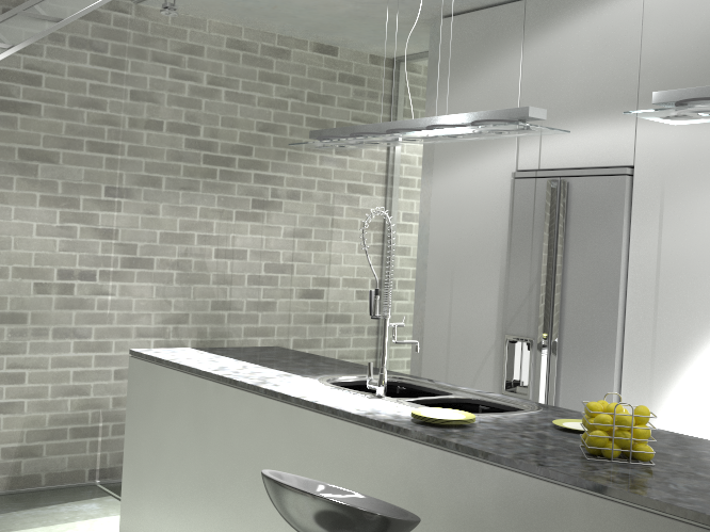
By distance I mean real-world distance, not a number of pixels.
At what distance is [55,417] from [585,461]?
3.79 m

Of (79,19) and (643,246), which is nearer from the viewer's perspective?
(643,246)

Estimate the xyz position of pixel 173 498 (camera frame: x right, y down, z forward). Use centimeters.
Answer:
(-83, 106, 429)

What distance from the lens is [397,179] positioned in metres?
7.05

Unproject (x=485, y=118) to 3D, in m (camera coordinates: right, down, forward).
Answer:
(0.51, -0.58, 3.74)

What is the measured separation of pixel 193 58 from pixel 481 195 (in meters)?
2.10

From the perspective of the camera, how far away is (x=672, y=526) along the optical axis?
2.33 m

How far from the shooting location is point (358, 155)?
22.8 feet

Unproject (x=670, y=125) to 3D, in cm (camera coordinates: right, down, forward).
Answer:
(148, -67, 453)

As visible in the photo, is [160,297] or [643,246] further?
[160,297]

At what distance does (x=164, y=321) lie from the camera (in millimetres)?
6043

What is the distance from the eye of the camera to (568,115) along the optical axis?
500cm

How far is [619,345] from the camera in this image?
4.70 m

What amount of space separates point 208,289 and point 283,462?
2769 mm

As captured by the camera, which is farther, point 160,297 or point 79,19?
point 160,297

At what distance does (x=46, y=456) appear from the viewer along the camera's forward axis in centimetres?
560

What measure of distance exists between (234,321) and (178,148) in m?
1.22

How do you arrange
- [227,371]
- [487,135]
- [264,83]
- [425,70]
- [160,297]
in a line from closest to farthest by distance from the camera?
[487,135] < [227,371] < [160,297] < [264,83] < [425,70]

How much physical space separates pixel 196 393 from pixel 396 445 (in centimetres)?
133

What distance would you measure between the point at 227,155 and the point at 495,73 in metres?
1.89

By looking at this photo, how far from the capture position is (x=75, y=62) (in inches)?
220

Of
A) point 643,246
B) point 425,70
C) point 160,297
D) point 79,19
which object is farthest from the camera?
point 425,70

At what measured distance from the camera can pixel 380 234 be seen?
7126mm
